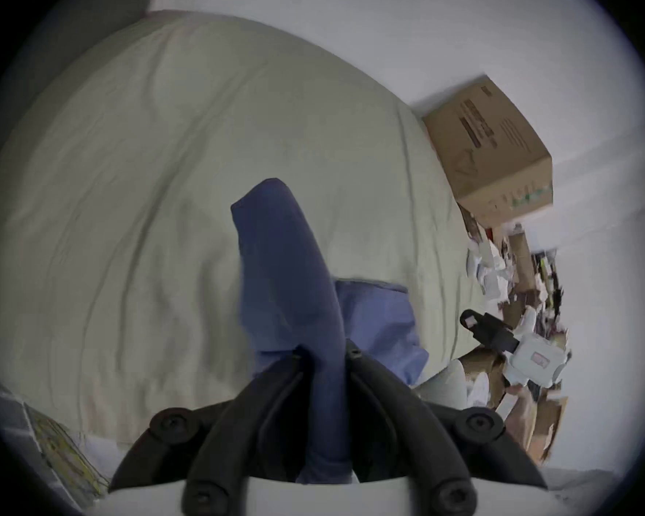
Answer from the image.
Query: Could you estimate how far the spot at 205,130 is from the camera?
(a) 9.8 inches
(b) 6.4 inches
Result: a
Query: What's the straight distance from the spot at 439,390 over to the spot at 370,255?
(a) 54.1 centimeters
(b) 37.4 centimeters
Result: b
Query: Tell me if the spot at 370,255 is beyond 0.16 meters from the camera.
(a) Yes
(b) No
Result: a
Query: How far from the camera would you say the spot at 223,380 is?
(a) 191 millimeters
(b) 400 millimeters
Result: a
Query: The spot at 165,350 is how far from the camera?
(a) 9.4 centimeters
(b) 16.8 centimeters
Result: b
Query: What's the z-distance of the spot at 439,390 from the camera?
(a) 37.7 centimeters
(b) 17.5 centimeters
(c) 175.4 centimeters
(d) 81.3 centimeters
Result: a
